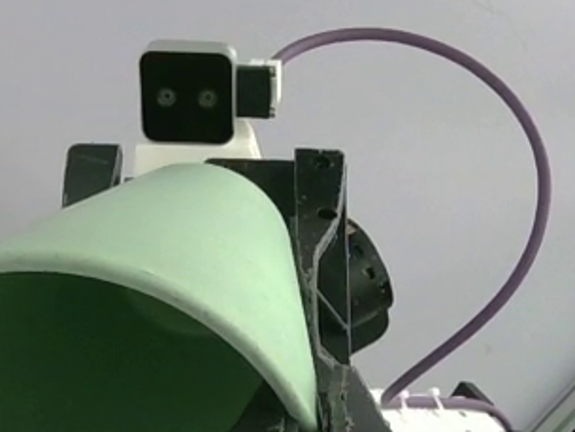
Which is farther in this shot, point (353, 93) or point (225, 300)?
point (353, 93)

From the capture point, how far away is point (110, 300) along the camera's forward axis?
0.211 meters

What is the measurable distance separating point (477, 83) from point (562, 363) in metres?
0.359

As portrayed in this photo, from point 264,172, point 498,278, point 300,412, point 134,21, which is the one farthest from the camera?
point 498,278

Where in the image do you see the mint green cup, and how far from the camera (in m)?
(74, 346), 0.189 m

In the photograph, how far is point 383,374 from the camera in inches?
33.53

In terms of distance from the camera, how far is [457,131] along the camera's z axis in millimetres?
813

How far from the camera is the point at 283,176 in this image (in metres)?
0.318

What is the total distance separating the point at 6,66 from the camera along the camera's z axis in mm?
766

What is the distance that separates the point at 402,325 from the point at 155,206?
2.360 feet

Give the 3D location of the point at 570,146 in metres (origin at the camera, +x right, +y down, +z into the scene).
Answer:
(0.322, -0.079, 0.839)

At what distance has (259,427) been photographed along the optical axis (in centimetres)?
10.5

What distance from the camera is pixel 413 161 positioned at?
812mm

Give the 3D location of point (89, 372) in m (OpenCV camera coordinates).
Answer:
(-0.051, 0.040, 0.188)

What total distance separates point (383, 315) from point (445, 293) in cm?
46.4

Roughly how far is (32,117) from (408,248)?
0.423 meters

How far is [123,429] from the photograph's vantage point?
18.1cm

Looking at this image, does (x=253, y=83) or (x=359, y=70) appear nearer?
(x=253, y=83)
